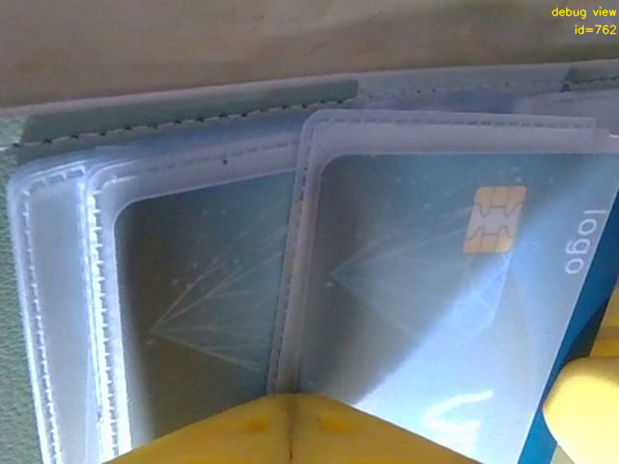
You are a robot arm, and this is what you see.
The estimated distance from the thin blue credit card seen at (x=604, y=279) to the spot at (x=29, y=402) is 9.5 cm.
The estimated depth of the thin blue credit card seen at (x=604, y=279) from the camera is 10.9 cm.
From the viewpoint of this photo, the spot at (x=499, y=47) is 9.8 cm away.
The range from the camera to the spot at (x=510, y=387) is 11.7 cm.
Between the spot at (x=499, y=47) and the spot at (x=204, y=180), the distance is 5.7 cm.
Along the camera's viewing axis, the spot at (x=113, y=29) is 6.4 cm out.
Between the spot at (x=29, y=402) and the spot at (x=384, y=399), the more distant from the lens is the spot at (x=384, y=399).
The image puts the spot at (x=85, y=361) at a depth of 7.2 cm.
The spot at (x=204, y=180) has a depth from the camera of 6.9 cm.
